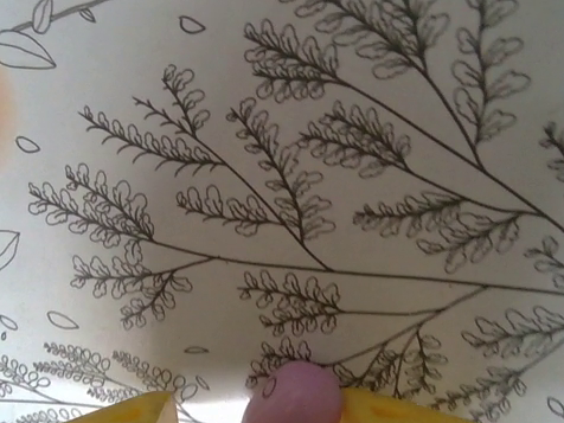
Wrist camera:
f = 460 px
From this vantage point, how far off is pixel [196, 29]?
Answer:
Around 7.4cm.
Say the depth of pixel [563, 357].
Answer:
About 8.3cm.
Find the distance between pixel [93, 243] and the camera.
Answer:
8.7cm, roughly.
